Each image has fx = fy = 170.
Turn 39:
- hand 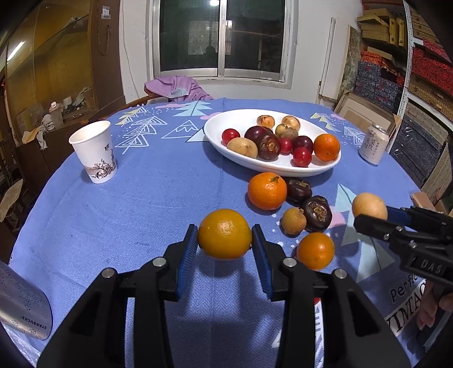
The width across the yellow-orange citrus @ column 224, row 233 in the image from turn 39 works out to 3.5 centimetres.
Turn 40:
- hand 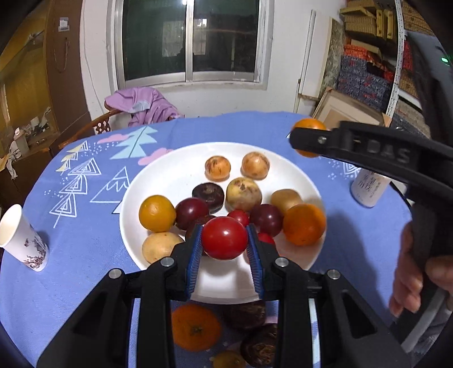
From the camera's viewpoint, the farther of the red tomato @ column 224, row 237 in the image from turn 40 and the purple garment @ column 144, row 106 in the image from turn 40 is the purple garment.
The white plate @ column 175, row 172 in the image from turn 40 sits 26.7 centimetres from the camera.
